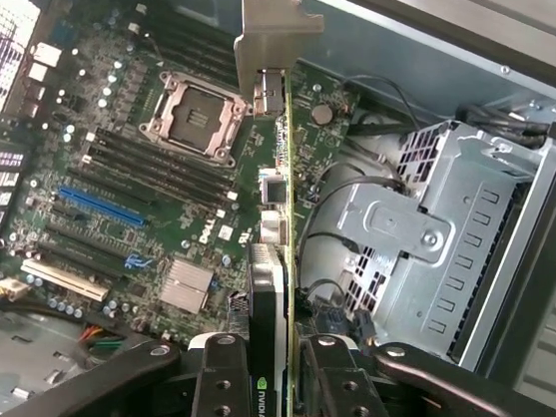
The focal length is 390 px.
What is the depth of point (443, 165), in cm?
31.6
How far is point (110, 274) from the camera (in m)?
0.39
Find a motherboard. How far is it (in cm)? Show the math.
Location: (135, 215)
Edges: (106, 318), (212, 28)
Span in the image = sqrt((212 - 106)^2 + (318 - 28)^2) = 309 px
Actual span ≈ 30.8 cm
Distance from the camera = focal length * actual span / span in the image = 390 * 30.8 / 309 = 38.9 cm
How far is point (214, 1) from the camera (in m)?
0.34
